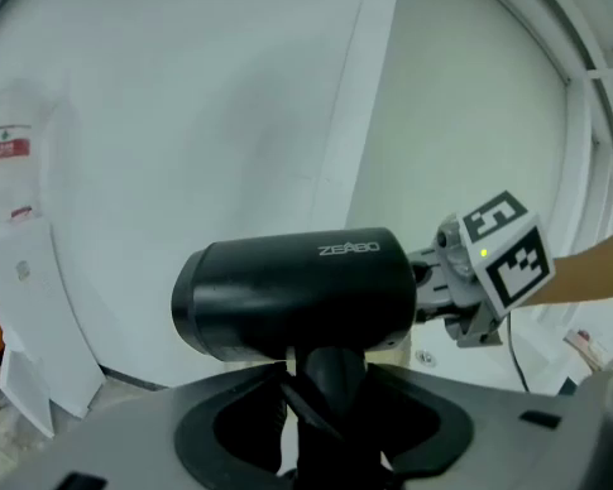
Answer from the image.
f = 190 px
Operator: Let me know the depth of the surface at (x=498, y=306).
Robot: about 4.0 inches
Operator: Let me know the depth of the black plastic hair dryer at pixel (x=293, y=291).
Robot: about 3.7 inches
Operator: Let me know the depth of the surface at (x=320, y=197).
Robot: about 19.1 inches
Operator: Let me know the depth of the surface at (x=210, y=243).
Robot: about 19.6 inches
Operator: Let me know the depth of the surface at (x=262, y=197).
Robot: about 18.7 inches
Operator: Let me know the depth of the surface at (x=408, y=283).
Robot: about 3.5 inches
